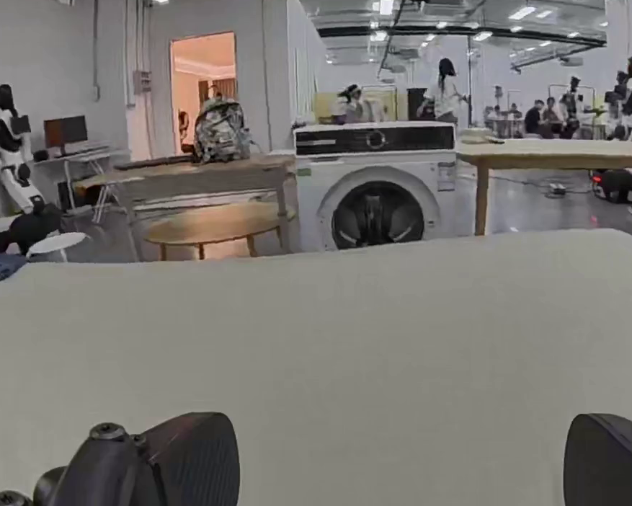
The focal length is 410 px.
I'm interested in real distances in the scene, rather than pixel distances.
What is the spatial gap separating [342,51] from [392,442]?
28.576 ft

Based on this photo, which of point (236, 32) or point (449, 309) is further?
point (236, 32)

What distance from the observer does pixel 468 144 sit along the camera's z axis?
154.5cm

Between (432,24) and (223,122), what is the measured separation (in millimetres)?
7609

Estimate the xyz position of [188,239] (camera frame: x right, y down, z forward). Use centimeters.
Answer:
(-55.2, -5.3, 172.9)

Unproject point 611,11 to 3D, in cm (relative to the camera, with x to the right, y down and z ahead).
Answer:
(458.8, -395.7, 460.2)

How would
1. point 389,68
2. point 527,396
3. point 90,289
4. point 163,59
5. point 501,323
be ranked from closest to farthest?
point 527,396
point 501,323
point 90,289
point 163,59
point 389,68

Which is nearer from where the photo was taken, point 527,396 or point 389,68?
point 527,396

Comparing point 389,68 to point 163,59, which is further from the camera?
point 389,68

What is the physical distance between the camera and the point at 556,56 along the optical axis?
6.683m

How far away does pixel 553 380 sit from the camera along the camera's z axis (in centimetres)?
43.3

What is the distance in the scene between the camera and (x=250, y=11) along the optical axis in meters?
5.678

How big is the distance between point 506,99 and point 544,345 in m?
8.213

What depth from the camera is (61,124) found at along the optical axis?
4.692 metres

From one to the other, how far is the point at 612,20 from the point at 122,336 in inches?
293.56

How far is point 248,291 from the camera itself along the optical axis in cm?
82.0

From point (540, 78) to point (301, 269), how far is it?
327.66 inches

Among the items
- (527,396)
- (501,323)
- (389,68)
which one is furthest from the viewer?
(389,68)

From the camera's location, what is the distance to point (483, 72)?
722.4 centimetres

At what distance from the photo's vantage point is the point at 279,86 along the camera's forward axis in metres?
6.042

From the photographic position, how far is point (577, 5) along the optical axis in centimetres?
639.5

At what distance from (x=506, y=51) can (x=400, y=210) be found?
7546 millimetres

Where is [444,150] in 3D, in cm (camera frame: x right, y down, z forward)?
(45.0, -36.7, 137.4)
